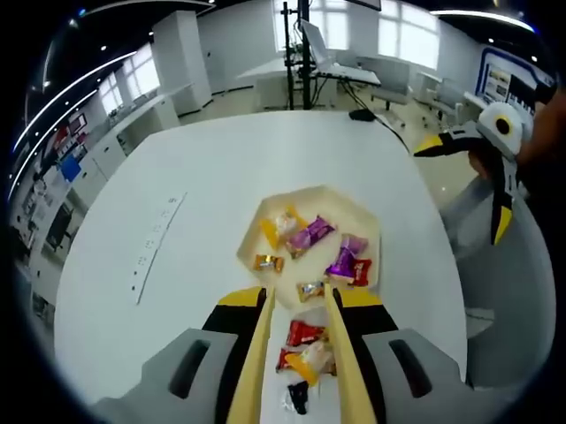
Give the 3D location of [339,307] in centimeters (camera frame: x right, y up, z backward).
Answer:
(2.1, -4.9, -8.2)

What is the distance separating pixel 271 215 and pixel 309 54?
78.0 centimetres

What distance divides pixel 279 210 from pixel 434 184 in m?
1.794

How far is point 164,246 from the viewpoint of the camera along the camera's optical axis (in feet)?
0.995

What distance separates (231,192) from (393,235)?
332mm

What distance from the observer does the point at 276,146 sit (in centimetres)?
49.1

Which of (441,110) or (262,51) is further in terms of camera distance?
(262,51)

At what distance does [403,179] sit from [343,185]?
0.152 meters

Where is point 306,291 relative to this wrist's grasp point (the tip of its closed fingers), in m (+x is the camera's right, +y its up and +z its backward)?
(0.015, -0.059, -0.108)

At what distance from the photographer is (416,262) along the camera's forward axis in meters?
0.254

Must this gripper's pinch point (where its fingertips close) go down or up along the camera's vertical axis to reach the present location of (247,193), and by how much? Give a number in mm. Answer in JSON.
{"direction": "up", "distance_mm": 85}

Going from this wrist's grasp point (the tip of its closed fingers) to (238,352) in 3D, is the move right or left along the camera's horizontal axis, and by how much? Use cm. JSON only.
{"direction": "left", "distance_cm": 1.9}

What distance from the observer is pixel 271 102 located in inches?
89.51

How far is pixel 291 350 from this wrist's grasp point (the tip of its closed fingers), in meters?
0.141

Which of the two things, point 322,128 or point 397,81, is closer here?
point 322,128

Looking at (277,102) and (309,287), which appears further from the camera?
(277,102)

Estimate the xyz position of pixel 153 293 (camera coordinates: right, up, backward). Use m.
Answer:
(-0.260, -0.153, -0.238)

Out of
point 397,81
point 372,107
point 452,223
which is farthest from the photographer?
point 372,107

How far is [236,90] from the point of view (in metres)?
3.879

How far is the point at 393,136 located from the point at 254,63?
4363 mm

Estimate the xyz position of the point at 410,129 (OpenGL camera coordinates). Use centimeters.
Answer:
(160.1, 112.7, -210.0)

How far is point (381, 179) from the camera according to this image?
0.381 metres

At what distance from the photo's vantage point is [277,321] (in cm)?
22.0

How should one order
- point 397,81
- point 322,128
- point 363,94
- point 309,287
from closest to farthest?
point 309,287
point 322,128
point 397,81
point 363,94

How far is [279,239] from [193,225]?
18.8 centimetres

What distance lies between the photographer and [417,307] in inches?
8.15

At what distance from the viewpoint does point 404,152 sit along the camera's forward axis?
0.450 meters
